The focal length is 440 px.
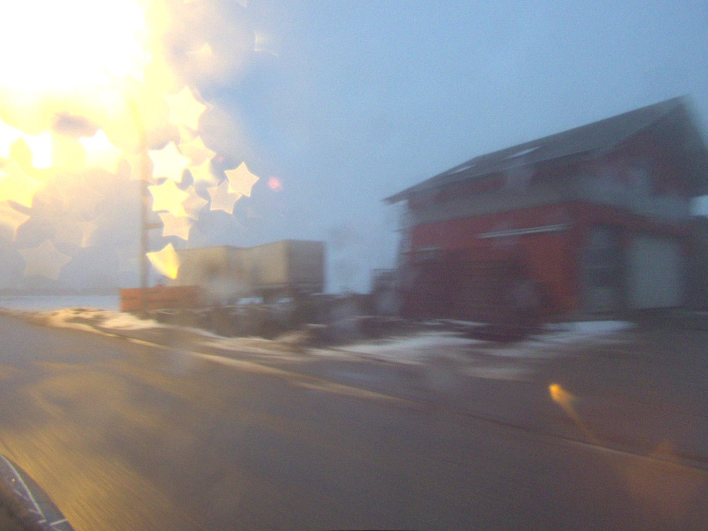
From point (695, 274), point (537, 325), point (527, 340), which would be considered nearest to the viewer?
point (527, 340)

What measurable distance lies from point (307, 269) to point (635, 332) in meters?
11.7

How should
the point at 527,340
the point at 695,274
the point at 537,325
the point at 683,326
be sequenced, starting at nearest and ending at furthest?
the point at 527,340 → the point at 537,325 → the point at 683,326 → the point at 695,274

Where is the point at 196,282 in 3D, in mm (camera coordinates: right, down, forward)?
(-6304, 657, 18033)

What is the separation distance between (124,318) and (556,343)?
37.6 ft

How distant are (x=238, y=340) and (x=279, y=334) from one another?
1.50 metres

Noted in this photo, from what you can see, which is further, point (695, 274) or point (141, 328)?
point (695, 274)

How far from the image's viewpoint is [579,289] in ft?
43.0

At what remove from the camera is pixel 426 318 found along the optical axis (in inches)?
464

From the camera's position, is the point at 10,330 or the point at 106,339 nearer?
the point at 106,339

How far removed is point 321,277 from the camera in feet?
60.2

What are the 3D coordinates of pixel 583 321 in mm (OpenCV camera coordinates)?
(6009, 1427, 11296)

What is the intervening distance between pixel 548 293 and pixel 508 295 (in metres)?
1.05

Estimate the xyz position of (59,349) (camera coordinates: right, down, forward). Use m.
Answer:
(-5.69, 1.58, 8.81)

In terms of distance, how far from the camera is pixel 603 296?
14461 mm

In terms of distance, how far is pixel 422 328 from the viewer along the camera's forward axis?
9689 mm

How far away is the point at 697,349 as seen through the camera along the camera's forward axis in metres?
7.57

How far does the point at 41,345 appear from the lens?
30.8 ft

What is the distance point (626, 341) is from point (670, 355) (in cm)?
124

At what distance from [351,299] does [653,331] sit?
1048cm

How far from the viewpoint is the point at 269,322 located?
625 inches

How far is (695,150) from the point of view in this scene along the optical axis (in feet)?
54.5

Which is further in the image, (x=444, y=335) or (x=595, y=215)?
(x=595, y=215)
